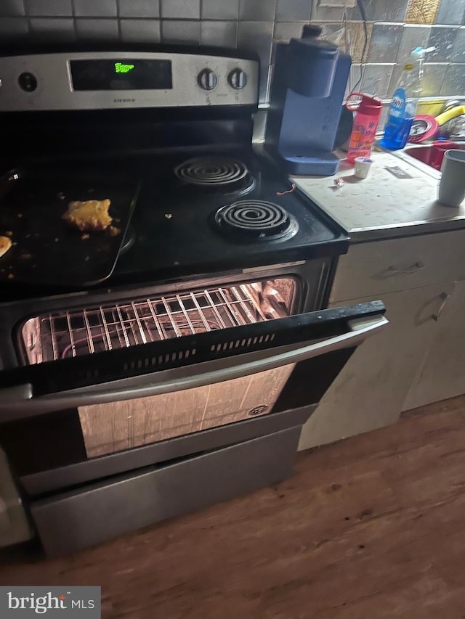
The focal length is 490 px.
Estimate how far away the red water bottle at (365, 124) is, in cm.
139.5
